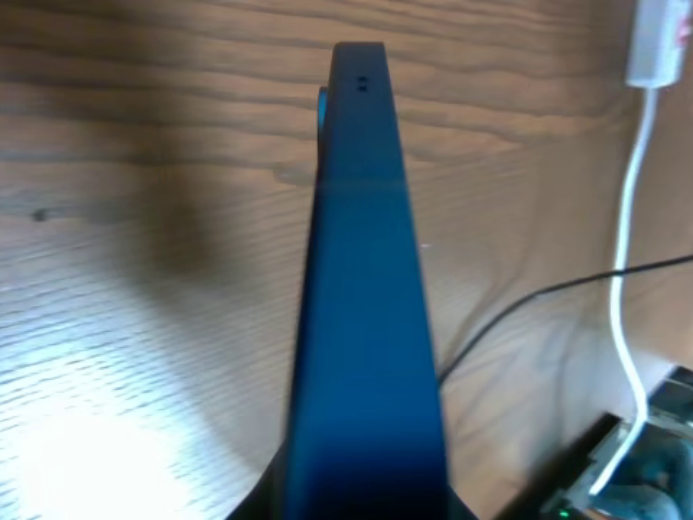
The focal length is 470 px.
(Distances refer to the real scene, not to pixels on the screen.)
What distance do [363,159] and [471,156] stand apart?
23.7 cm

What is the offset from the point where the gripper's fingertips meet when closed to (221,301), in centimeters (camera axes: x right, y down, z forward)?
(-5.5, -1.5, 11.5)

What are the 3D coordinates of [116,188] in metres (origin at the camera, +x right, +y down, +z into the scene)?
(-0.084, -0.026, 0.171)

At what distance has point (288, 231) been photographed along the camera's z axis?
22.4 centimetres

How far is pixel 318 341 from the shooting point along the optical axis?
60 mm

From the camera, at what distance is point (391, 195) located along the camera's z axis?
0.078m

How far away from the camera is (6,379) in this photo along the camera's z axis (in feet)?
0.532

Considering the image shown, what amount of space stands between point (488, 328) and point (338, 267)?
328 mm

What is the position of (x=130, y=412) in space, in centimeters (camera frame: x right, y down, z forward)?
(-9.0, 6.4, 19.5)

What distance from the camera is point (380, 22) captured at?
0.753 ft

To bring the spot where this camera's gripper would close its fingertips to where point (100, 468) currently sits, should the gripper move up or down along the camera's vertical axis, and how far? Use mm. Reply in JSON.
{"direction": "down", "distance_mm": 52}

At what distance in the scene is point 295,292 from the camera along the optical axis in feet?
0.775

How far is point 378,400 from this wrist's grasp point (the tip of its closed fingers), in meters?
0.042

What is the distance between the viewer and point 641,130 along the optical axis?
1.515 feet

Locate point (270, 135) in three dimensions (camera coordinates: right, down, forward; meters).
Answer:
(-0.033, -0.055, 0.206)

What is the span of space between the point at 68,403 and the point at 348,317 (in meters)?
0.163

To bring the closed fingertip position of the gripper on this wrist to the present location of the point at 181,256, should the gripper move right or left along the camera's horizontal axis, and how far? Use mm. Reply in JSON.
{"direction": "left", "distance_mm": 67}

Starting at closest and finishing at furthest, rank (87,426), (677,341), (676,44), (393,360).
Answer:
(393,360) < (87,426) < (676,44) < (677,341)

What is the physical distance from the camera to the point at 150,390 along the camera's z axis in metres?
0.198

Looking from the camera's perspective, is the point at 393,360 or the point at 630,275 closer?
the point at 393,360

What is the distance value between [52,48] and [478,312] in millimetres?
304

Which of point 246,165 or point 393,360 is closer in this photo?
point 393,360

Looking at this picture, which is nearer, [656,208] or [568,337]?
[568,337]

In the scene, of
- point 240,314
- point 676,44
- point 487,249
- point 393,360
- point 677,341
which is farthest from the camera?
point 677,341

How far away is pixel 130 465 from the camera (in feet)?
0.658

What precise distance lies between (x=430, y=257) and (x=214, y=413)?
159mm
